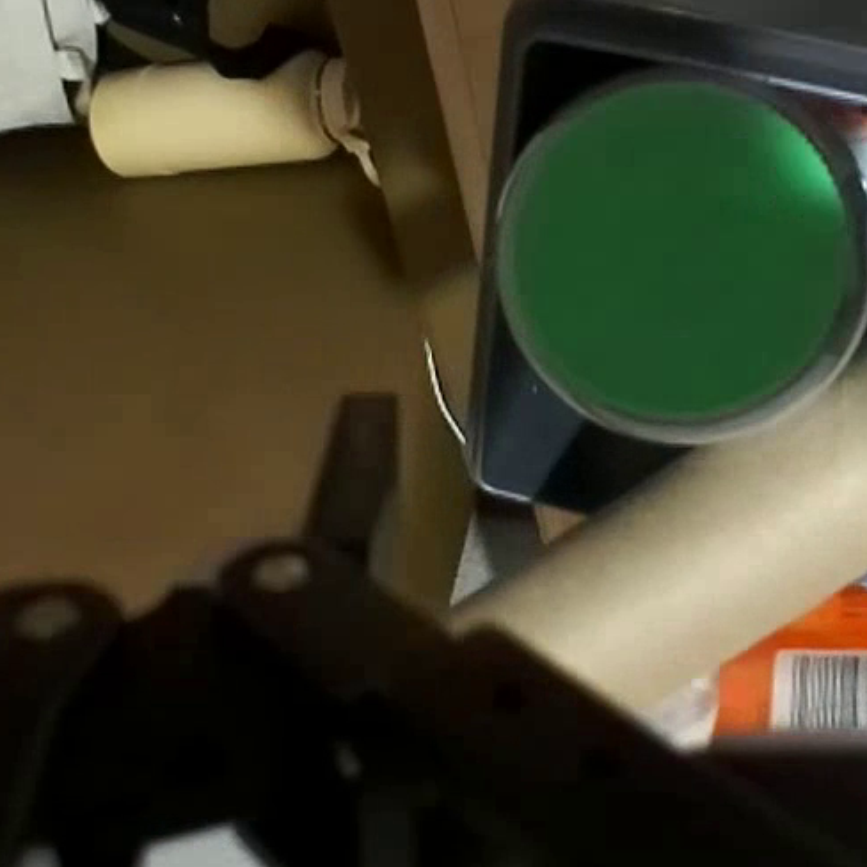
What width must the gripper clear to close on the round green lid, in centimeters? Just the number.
6.6
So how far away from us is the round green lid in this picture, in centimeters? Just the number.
23.5
